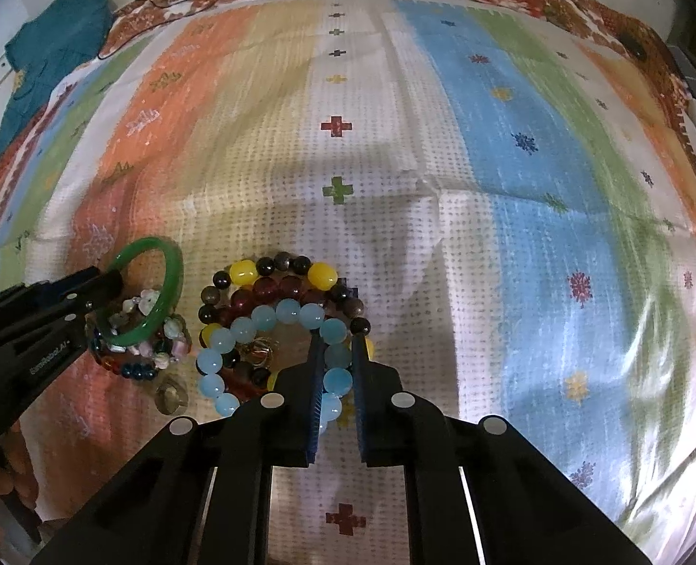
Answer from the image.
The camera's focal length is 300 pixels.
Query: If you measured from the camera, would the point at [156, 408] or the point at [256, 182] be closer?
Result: point at [156, 408]
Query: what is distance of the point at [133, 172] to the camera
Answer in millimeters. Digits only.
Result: 181
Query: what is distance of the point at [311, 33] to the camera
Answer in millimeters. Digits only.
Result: 232
